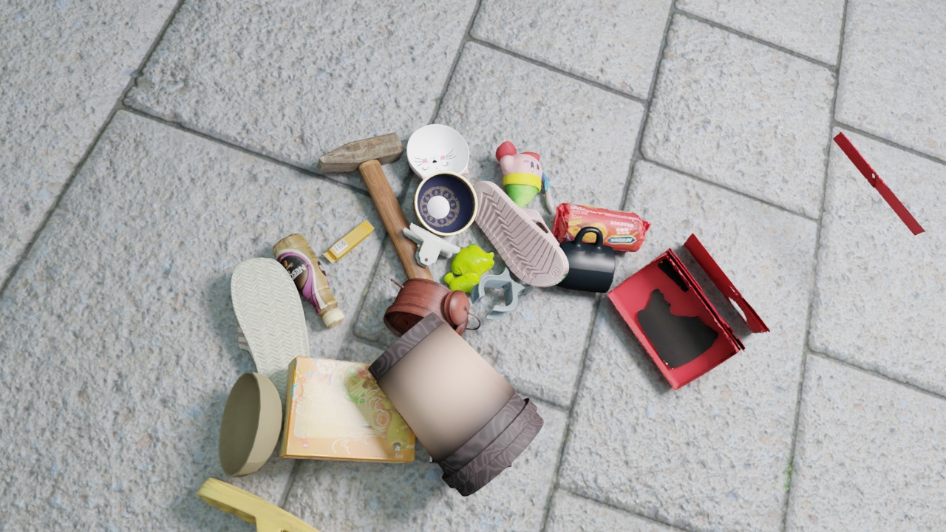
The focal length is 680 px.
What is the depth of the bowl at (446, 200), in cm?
119.3
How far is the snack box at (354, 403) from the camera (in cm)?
104.2
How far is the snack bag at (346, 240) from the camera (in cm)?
118.2
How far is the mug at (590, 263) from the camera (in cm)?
119.0
